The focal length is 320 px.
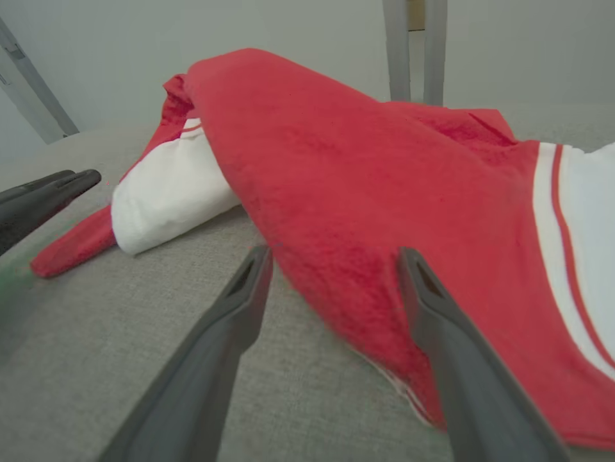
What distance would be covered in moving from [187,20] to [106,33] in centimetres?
22.1

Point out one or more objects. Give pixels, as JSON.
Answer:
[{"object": "shirt", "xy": [330, 161]}]

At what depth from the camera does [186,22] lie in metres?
0.598

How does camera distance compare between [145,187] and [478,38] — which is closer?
[145,187]

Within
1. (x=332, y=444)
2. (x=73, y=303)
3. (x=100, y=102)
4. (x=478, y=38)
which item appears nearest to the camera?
(x=332, y=444)

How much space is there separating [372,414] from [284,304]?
0.062m

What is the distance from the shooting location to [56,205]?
0.224m

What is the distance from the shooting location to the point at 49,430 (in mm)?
140

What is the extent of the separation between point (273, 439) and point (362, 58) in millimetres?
584

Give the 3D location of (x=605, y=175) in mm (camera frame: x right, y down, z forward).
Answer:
(157, -29, 153)

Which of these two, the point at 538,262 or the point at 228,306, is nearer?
the point at 228,306

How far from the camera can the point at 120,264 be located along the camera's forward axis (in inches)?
8.28

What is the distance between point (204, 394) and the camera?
0.065 meters

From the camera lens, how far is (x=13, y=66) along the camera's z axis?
0.801 metres

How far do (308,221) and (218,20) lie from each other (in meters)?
0.607

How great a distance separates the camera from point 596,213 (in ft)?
0.454

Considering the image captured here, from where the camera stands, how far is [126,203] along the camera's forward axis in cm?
20.8

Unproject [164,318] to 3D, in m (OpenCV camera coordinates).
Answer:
(-0.074, 0.045, 0.166)
